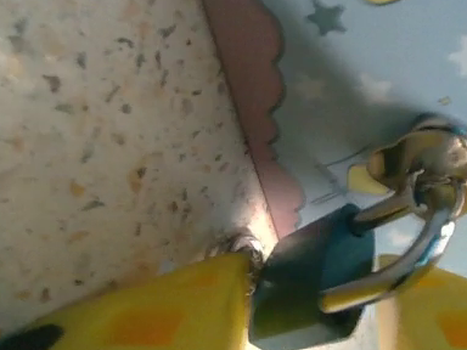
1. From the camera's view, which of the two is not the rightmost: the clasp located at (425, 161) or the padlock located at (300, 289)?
The padlock.
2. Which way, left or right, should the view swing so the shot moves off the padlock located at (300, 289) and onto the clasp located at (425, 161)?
Right.
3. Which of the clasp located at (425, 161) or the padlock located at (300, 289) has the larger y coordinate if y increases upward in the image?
The clasp.
